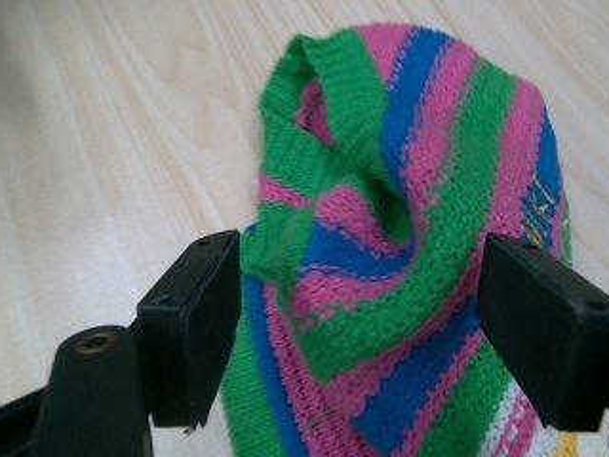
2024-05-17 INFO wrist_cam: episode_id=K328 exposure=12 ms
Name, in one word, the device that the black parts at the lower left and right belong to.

Gripper

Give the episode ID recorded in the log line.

The episode ID is K328.

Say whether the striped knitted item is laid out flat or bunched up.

Bunched up and folded over

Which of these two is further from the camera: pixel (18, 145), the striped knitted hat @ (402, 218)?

Pixel (18, 145), it's more distant.

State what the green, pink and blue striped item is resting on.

A pale wood-grain surface

